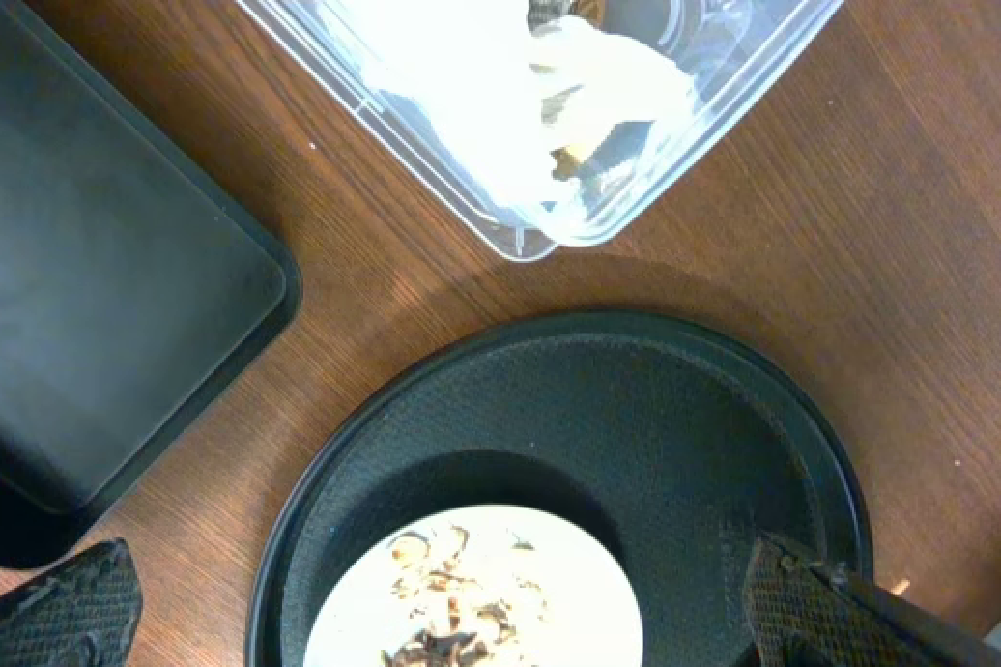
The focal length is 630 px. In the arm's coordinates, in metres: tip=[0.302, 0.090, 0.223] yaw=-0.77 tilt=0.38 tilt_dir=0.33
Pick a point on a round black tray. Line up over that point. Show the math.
Round black tray: pixel (611, 418)
Spot straight below the gripper: (367, 362)
Offset right in the picture ≈ 0.134 m
Offset up in the picture ≈ -0.033 m
Picture right, in the arm's axes = (cos(yaw), sin(yaw)) = (cos(-0.77), sin(-0.77)) = (0.718, -0.696)
Picture up, in the arm's axes = (-sin(yaw), cos(yaw)) = (0.696, 0.718)
Move = offset right × picture right + offset up × picture up = 0.134 × (0.718, -0.696) + (-0.033) × (0.696, 0.718) = (0.073, -0.117) m
New position = tip + move = (0.302, 0.090) + (0.073, -0.117) = (0.375, -0.027) m
Distance to move = √(0.073² + (-0.117)²) = 0.138 m
Lined up to begin with (within 0.02 m)? 0.138 ≥ 0.02, so no
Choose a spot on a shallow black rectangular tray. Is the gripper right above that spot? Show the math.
Shallow black rectangular tray: pixel (66, 289)
Spot straight below the gripper: (367, 362)
Offset right in the picture ≈ -0.140 m
Offset up in the picture ≈ 0.037 m
Picture right, in the arm's axes = (cos(yaw), sin(yaw)) = (cos(-0.77), sin(-0.77)) = (0.718, -0.696)
Picture up, in the arm's axes = (-sin(yaw), cos(yaw)) = (0.696, 0.718)
Move = offset right × picture right + offset up × picture up = -0.140 × (0.718, -0.696) + 0.037 × (0.696, 0.718) = (-0.075, 0.124) m
New position = tip + move = (0.302, 0.090) + (-0.075, 0.124) = (0.227, 0.214) m
Distance to move = √((-0.075)² + 0.124²) = 0.145 m
Lined up (within 0.02 m)? 0.145 ≥ 0.02, so no
